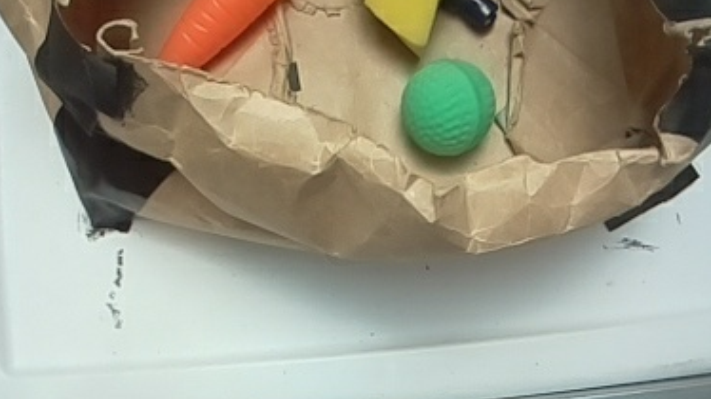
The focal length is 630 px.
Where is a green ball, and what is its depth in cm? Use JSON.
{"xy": [449, 107], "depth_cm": 26.3}
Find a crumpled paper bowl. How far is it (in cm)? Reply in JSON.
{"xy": [280, 151], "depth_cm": 18.6}
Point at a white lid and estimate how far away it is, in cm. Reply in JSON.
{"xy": [373, 325], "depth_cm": 28.0}
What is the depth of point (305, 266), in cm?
28.1
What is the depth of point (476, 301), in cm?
28.1
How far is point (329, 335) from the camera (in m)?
0.280
